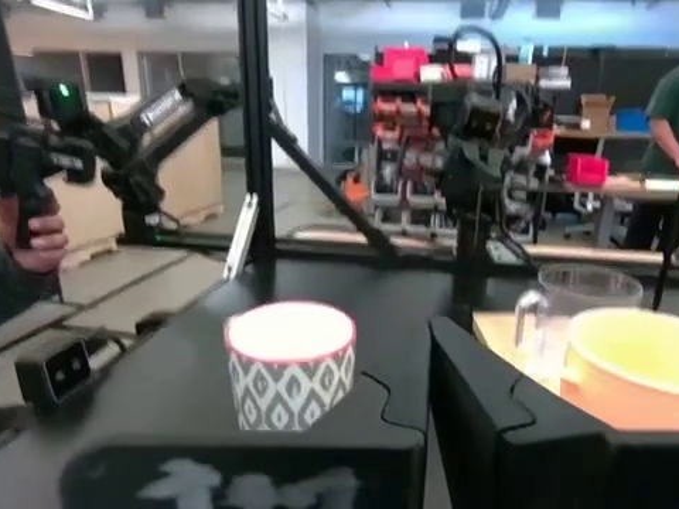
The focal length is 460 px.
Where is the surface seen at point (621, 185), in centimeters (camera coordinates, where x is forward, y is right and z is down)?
(216.8, 142.1, -34.6)

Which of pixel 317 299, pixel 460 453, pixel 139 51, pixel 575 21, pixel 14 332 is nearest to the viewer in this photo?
pixel 460 453

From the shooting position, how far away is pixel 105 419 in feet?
1.278

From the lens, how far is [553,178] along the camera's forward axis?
232.5 centimetres

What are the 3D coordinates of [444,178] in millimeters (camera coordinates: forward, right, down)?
(535, 126, -90)

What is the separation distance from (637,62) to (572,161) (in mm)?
2311

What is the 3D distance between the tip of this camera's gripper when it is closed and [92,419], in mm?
377

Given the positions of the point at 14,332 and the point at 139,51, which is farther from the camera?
the point at 139,51

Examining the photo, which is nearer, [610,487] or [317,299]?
[610,487]

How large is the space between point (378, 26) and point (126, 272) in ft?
10.640

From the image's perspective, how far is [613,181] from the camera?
7.394 ft

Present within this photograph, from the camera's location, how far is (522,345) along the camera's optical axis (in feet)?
1.049

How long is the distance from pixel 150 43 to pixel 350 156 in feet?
6.987

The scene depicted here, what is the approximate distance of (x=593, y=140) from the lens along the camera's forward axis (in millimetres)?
3443

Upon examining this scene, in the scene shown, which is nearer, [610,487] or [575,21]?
[610,487]

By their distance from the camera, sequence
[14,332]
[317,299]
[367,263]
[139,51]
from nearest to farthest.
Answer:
[317,299] < [367,263] < [14,332] < [139,51]

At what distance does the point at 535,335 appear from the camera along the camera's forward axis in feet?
1.061

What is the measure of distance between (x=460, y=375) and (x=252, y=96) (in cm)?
73.5

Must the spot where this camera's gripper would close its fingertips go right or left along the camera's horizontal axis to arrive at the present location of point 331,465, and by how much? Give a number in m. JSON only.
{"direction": "left", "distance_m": 0.021}

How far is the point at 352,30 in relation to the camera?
456.2 cm

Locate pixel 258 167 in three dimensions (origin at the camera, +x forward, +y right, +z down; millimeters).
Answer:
(774, -132, -144)

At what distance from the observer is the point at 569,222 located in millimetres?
3423

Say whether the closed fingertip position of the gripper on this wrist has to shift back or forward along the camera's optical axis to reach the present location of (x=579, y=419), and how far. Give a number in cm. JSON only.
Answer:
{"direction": "back", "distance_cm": 5.1}

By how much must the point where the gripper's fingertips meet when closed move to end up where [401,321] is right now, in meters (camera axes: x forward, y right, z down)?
(0.451, 0.056, 0.063)

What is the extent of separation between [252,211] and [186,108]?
0.225 m

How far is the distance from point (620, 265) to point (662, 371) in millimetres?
584

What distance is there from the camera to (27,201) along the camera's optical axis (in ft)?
1.702
